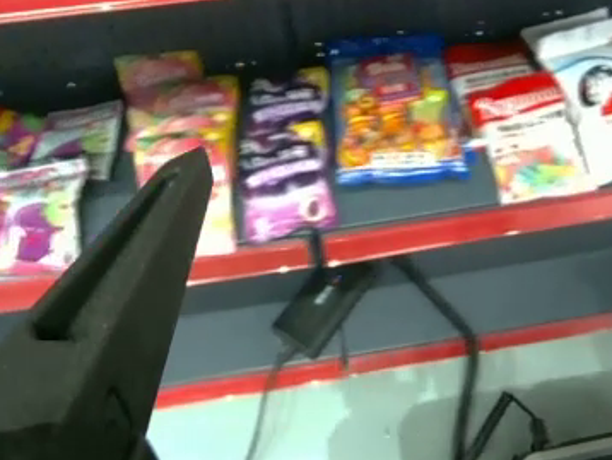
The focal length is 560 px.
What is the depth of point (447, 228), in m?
0.717
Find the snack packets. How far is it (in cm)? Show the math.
Position in the image: (390, 110)
Opposite edges: (335, 114), (458, 106)
Size in pixels = sqrt((458 - 335)**2 + (114 - 106)**2) = 123 px
Actual size ~ 16.5 cm
Depth = focal length * actual size / size in pixels = 560 * 16.5 / 123 = 75.1 cm
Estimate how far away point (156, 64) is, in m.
0.792
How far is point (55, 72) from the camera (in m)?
0.785
